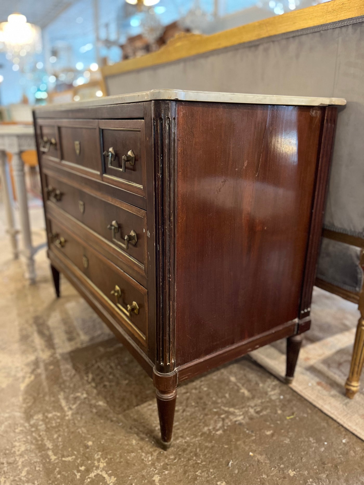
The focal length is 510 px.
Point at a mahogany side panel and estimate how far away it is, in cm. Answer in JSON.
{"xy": [240, 220], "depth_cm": 144.7}
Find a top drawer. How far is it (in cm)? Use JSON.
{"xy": [100, 149], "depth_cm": 157.2}
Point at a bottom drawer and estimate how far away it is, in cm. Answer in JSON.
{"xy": [105, 281], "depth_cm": 175.2}
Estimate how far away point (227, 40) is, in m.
1.82
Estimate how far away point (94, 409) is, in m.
1.69
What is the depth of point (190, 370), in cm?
149.2
